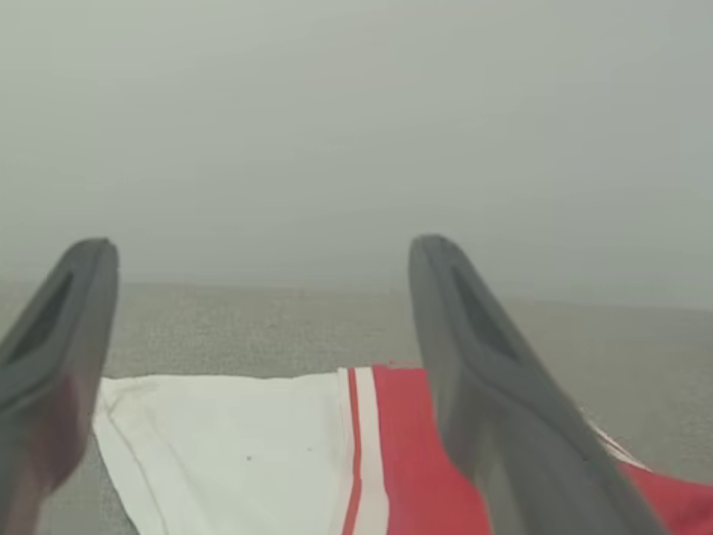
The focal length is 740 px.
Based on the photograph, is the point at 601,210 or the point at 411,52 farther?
the point at 601,210

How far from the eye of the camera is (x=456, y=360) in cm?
8.5

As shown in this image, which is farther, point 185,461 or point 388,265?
point 388,265

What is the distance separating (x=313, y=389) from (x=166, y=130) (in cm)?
32.7

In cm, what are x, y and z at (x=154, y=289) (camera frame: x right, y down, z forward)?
(-13.0, 1.4, 46.7)

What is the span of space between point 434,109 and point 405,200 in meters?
0.09

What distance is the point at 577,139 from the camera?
2.261 feet

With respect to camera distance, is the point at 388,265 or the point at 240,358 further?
the point at 388,265

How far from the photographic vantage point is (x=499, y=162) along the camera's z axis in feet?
2.24

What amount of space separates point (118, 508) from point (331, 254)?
1.393 feet

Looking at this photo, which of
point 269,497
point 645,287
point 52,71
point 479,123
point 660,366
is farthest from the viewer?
point 645,287

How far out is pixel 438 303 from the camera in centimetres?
9.3

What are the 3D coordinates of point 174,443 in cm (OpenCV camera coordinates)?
(-8.1, 7.7, 32.5)

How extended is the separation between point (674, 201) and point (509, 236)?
0.549 feet

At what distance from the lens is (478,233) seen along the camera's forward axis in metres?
0.71

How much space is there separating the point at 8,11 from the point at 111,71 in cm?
9.1

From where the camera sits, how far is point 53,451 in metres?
0.08

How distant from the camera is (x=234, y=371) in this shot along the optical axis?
387 mm

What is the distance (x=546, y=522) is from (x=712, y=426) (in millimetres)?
386

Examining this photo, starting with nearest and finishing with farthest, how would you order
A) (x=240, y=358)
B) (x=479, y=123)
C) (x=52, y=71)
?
(x=240, y=358) < (x=52, y=71) < (x=479, y=123)

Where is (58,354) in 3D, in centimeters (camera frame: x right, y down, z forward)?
(-3.3, 1.0, 8.0)

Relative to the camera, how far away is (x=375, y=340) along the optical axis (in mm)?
443

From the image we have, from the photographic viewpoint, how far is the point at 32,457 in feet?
0.25
